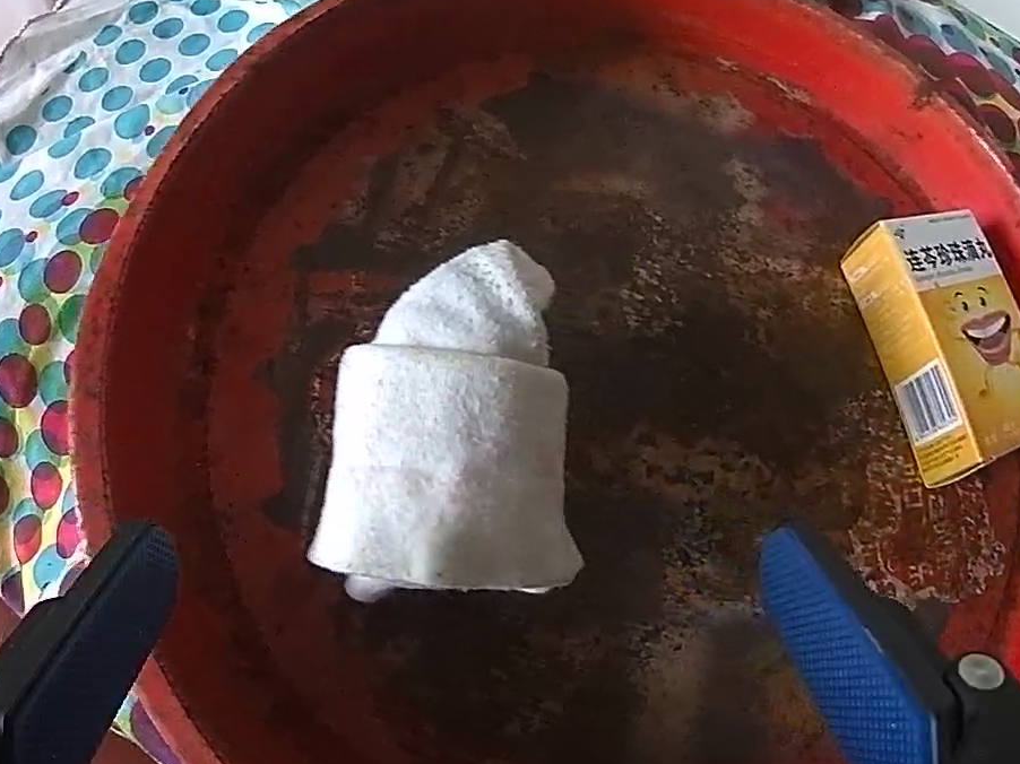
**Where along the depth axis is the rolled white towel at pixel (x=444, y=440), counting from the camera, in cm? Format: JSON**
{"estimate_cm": 13.8}

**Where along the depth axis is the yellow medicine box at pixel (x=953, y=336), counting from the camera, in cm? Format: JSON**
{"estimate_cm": 18.2}

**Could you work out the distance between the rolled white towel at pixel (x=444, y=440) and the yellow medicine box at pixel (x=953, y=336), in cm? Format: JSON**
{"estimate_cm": 16.5}

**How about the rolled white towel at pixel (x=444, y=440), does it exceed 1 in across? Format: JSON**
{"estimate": true}

